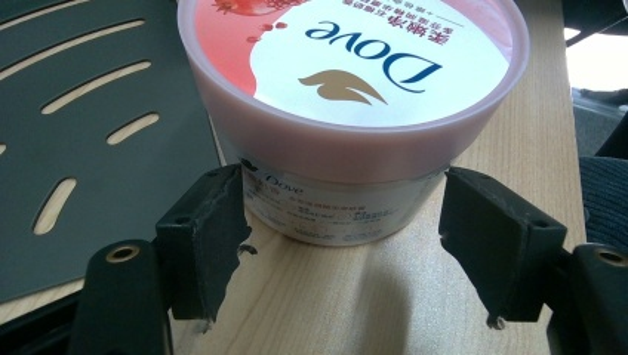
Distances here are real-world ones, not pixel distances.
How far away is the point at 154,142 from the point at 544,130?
0.628ft

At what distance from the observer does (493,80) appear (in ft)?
0.24

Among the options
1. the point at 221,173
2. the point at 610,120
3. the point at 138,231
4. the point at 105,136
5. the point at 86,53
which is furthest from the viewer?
the point at 610,120

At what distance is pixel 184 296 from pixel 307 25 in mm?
69

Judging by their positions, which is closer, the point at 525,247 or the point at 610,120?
the point at 525,247

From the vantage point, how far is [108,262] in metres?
0.06

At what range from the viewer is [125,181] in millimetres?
135

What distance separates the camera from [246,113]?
0.225 ft

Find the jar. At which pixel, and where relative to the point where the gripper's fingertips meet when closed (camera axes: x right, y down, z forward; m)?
(348, 111), offset (-0.002, -0.021, -0.046)

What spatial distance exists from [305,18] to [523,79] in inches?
6.34

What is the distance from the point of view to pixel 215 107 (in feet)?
0.25

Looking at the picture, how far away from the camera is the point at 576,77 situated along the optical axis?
1.04 meters

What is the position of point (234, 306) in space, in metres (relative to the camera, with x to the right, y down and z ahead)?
(-0.028, 0.045, 0.112)

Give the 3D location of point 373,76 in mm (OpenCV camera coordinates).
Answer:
(14, -23, 73)

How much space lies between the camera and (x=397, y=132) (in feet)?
0.21

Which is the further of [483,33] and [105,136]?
[105,136]

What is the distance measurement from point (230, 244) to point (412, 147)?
51 millimetres

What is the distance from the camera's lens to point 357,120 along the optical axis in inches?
2.63
